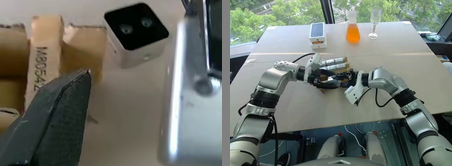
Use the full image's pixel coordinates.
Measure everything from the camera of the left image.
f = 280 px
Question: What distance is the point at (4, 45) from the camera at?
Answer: Looks like 16.3 cm.

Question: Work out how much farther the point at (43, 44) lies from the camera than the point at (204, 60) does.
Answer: Depth difference is 9.1 cm.

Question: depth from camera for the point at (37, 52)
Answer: About 16.2 cm from the camera.

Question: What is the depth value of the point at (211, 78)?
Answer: It's about 7.3 cm away.

